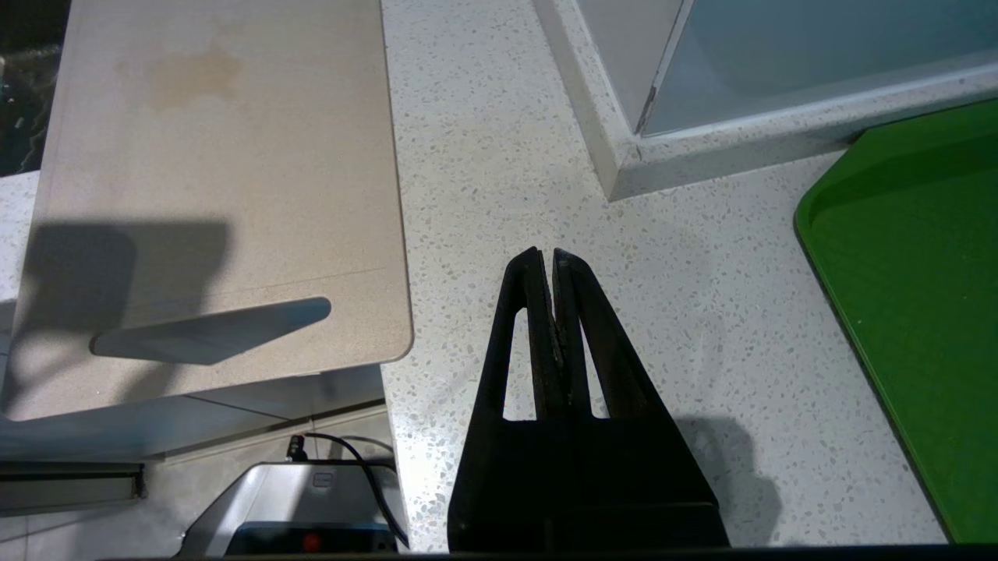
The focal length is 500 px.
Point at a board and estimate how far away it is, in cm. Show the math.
Pixel: (210, 178)
Edges: (33, 212), (396, 176)
Span in pixels = √((396 - 33)² + (212 - 176)²) = 365 px
Actual span ≈ 27.0 cm
Depth = focal length × actual span / span in pixels = 500 × 27.0 / 365 = 37.0 cm
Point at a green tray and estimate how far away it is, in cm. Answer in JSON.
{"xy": [913, 297], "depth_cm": 34.9}
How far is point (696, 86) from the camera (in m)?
0.297
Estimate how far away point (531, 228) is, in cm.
36.9
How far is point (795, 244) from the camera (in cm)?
36.6
